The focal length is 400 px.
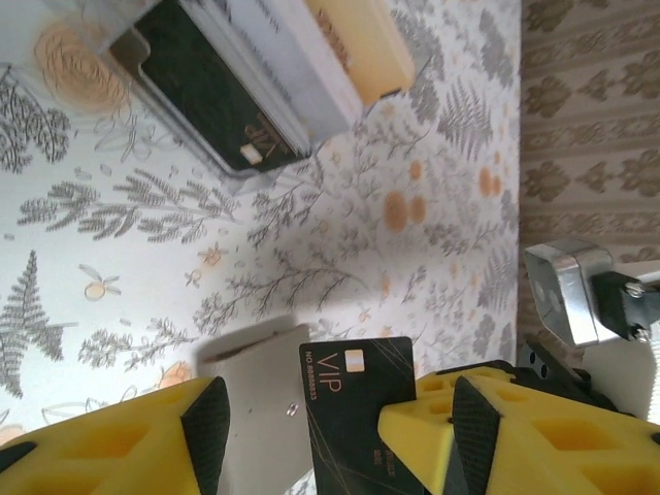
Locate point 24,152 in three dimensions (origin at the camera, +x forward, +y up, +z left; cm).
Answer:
(16.8, 4.1, 13.1)

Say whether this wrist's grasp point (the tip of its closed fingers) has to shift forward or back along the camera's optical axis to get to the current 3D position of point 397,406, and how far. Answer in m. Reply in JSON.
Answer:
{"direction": "forward", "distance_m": 0.094}

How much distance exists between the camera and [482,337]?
20.94 inches

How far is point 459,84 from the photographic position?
0.471 m

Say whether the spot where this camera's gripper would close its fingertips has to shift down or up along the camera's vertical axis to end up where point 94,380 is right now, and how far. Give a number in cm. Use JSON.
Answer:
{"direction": "down", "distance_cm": 2.8}

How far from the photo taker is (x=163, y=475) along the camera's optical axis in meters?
0.062

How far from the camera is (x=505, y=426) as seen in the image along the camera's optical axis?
2.62 inches

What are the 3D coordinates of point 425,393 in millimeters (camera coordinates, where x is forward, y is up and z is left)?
(195, -71, -45)

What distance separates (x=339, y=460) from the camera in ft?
0.649

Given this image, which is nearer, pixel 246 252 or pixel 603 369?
pixel 603 369

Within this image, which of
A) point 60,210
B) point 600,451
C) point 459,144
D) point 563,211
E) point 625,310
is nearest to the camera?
point 600,451

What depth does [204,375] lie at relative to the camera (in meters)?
0.230

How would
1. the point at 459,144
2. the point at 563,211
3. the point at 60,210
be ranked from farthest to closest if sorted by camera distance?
the point at 563,211 > the point at 459,144 > the point at 60,210

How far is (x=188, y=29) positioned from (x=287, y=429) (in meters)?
0.235

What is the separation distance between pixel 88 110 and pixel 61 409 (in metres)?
0.137

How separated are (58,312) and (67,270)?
1.9 cm

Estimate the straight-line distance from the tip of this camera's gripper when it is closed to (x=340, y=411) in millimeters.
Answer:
111

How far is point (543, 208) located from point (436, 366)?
38.7cm

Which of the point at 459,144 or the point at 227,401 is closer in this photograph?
the point at 227,401

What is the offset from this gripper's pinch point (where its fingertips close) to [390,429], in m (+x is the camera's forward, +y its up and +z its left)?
(0.092, -0.050, -0.025)

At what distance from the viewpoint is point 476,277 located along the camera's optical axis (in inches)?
20.34

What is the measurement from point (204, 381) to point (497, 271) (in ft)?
1.797

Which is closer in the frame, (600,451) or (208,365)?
(600,451)

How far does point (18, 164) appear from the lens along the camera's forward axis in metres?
0.166

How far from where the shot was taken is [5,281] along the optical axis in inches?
6.47

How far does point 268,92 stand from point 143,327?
0.441 feet

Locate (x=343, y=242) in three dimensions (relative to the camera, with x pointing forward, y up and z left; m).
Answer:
(0.322, 0.004, -0.008)
